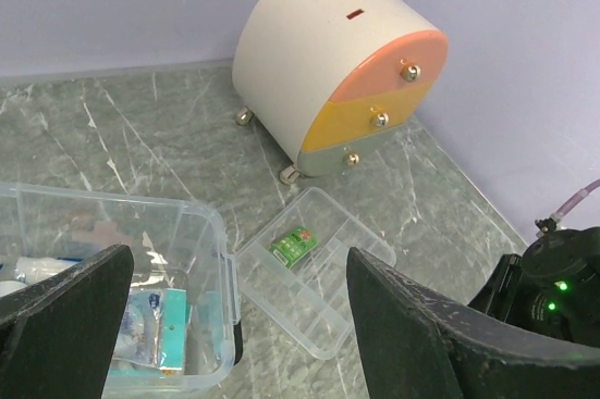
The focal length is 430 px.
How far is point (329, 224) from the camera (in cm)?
60.5
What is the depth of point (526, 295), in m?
0.436
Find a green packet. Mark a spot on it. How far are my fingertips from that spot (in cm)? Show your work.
Where the fingertips would meet: at (258, 259), depth ≈ 14.9 cm
Green packet: at (293, 246), depth ≈ 53.1 cm
Ahead = object depth − fingertip depth = 53.1 − 14.9 = 38.2 cm
Right of the fingertips ≈ 4.7 cm
Down from the fingertips ≈ 3.1 cm
Straight-line distance = √(ahead² + right² + down²) = √(38.2² + 4.7² + 3.1²) = 38.6 cm
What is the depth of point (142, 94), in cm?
63.8
